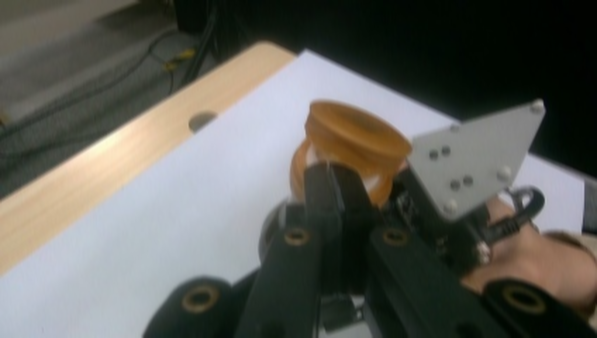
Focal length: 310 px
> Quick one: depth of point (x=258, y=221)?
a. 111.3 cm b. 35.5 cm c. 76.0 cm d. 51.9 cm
b. 35.5 cm
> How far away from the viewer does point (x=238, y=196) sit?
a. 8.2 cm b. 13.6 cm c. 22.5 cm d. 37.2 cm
d. 37.2 cm
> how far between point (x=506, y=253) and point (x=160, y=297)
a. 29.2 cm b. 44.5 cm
a. 29.2 cm
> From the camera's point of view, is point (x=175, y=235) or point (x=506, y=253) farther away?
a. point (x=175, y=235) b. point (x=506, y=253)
a. point (x=175, y=235)
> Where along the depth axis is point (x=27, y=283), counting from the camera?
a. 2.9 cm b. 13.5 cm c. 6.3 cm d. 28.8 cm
d. 28.8 cm
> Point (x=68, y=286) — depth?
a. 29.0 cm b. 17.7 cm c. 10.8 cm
a. 29.0 cm
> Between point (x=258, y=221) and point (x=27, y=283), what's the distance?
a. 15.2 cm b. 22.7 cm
b. 22.7 cm
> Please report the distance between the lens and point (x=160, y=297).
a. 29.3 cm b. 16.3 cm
a. 29.3 cm
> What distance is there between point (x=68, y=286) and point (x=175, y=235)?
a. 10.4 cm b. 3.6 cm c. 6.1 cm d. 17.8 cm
a. 10.4 cm
